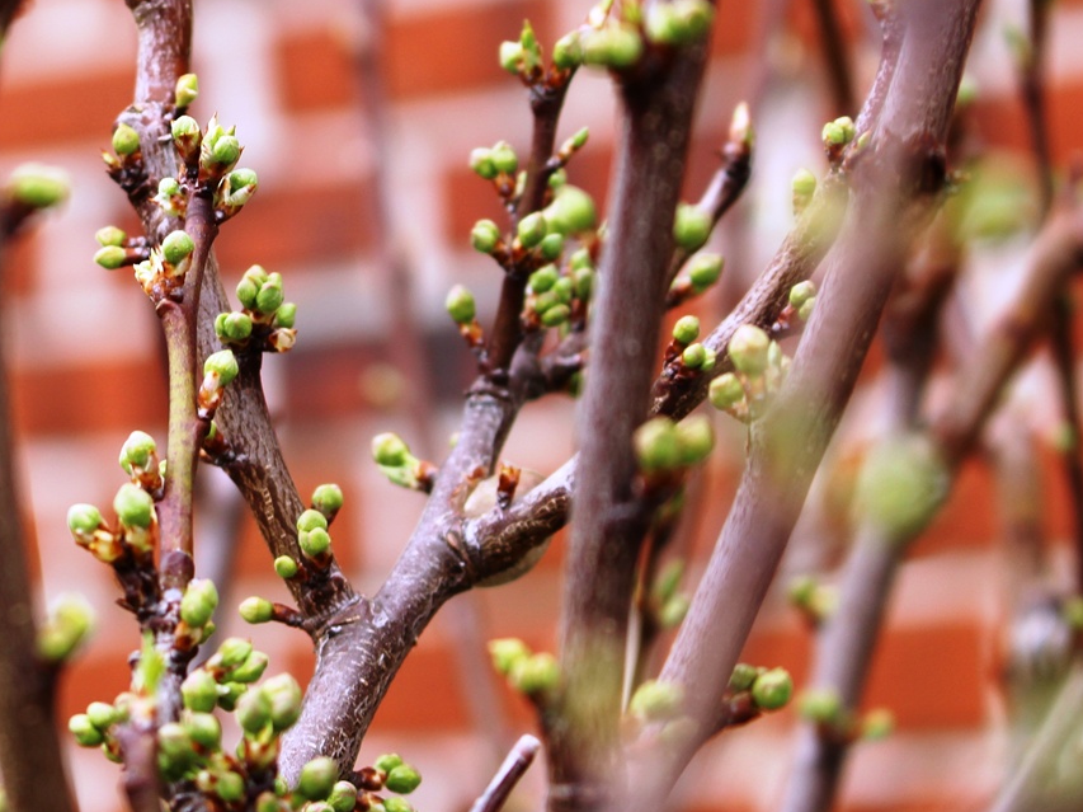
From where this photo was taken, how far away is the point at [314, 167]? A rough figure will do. 1.8 m.
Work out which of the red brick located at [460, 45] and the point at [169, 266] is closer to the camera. The point at [169, 266].
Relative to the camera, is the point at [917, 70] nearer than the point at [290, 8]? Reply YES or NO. YES.
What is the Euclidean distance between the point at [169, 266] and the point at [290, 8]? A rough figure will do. 0.9 m.
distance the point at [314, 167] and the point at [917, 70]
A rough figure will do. 0.9 m.
